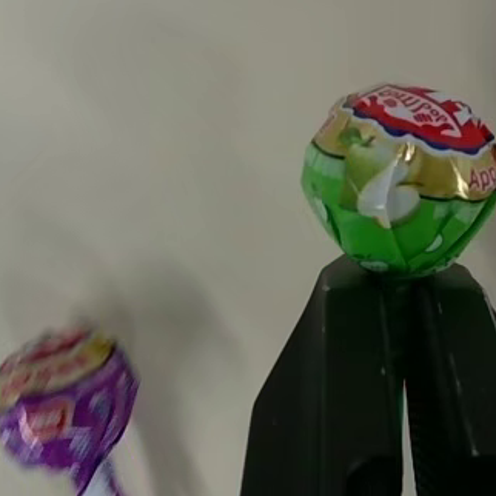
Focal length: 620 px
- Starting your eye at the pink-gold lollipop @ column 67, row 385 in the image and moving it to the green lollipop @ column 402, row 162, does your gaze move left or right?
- right
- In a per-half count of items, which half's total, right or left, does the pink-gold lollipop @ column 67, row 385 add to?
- left
